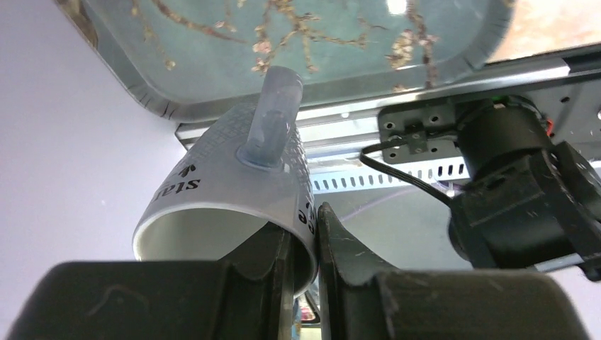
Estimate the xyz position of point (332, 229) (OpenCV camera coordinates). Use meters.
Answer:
(0.009, 0.020, 0.105)

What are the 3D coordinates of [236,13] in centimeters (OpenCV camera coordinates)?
(-5.1, -11.5, 22.5)

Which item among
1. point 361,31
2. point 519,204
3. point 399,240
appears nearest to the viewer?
point 519,204

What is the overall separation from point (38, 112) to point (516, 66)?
352mm

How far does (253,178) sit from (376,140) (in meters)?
0.228

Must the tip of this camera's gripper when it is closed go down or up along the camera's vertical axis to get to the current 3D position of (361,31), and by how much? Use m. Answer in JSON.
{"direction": "up", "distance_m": 0.122}

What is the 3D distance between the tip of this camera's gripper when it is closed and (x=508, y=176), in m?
0.135

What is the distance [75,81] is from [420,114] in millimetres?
284

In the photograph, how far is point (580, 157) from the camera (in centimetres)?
19.5

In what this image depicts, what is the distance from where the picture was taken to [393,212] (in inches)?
15.85

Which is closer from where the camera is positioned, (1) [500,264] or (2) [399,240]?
(1) [500,264]

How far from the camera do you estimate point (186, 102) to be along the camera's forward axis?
0.294 meters

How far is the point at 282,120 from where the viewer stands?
0.323 ft

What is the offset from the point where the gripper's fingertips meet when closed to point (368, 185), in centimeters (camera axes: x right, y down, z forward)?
(7.5, 0.0, 21.7)

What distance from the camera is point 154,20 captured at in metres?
0.233

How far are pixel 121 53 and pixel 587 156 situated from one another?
17.34 inches

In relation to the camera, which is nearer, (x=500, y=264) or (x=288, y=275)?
(x=288, y=275)

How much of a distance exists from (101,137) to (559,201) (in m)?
0.317

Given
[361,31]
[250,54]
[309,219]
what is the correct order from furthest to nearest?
[250,54] → [361,31] → [309,219]

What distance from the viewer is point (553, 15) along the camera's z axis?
211 mm

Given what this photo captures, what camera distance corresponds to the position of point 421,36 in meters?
0.225

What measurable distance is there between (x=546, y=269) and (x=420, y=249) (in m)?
0.296

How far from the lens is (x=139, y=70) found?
27.0 cm

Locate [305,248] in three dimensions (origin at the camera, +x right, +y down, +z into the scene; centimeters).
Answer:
(0.0, 2.8, 10.8)

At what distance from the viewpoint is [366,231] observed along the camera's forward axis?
1.442 ft

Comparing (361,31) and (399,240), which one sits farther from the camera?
(399,240)

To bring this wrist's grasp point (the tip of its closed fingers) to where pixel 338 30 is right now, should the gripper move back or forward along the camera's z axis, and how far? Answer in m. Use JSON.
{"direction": "forward", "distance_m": 0.079}
